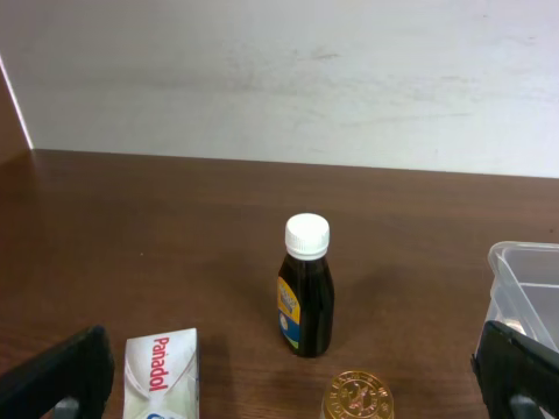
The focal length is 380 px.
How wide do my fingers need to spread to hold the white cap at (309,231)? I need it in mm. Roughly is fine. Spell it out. twenty-nine millimetres
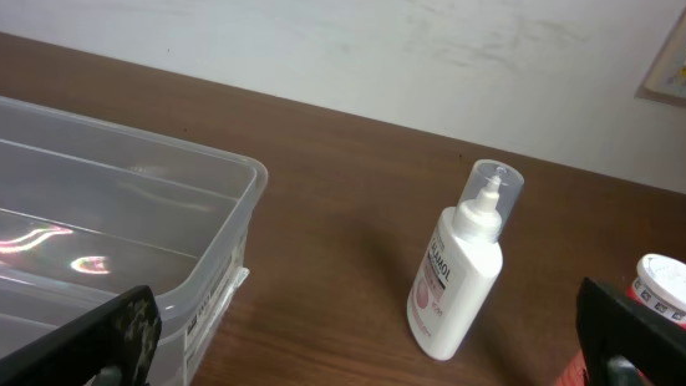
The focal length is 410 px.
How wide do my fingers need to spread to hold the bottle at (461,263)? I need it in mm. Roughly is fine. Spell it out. forty-nine millimetres
